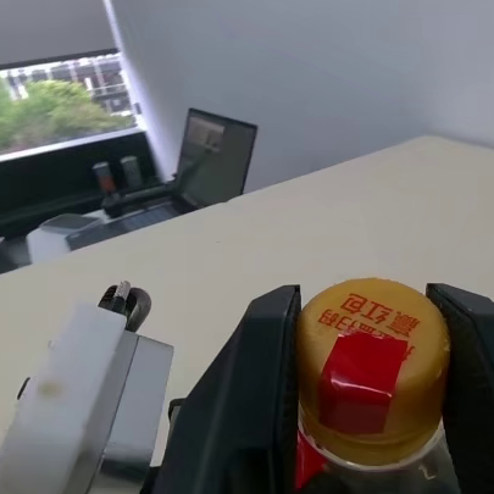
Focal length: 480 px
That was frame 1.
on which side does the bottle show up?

right

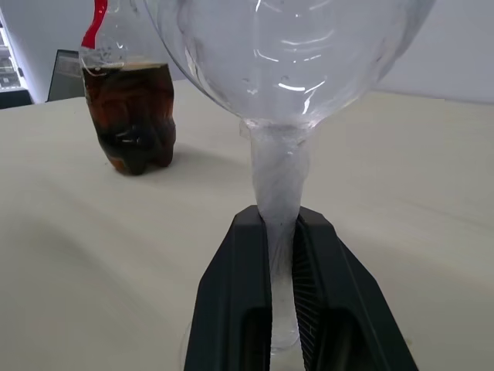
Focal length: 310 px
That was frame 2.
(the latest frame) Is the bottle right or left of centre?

left

